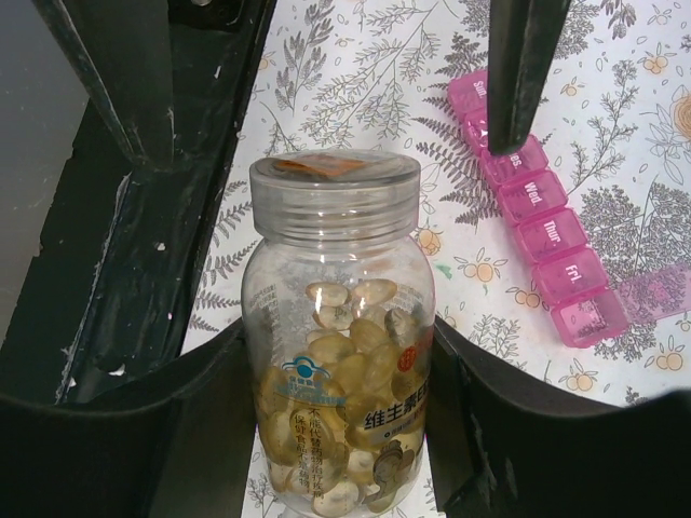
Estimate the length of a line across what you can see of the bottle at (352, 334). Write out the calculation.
Physical span ≈ 4.6 cm
Edges: (247, 334), (431, 334)
Span in the image = 431 - 247 = 184 px
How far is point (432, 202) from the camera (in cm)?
30.4
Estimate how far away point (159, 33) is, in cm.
10.7
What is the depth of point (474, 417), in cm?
8.0
